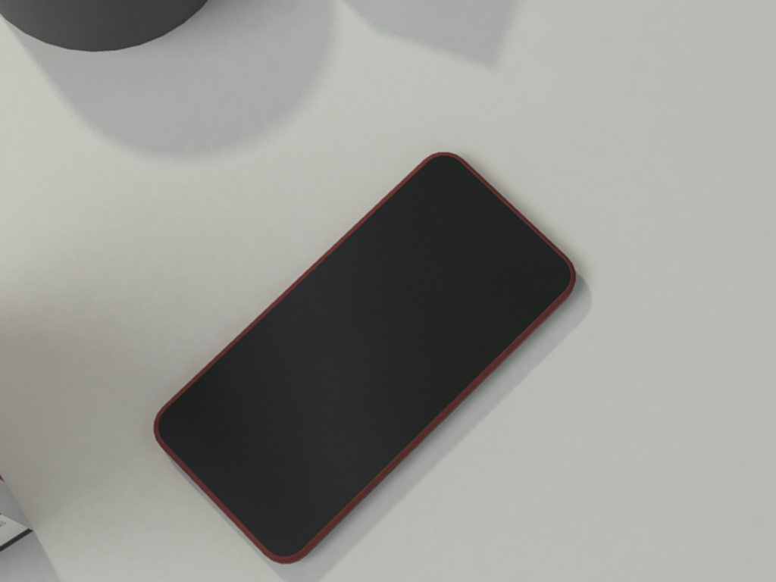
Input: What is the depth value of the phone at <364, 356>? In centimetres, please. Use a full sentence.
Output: Looking through the camera, the phone at <364, 356> is about 59.9 centimetres away.
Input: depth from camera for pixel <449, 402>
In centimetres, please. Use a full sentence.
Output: The range from the camera to pixel <449, 402> is 59.4 centimetres.
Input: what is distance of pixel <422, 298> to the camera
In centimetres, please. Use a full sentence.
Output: From the viewpoint of this photo, pixel <422, 298> is 60.4 centimetres away.
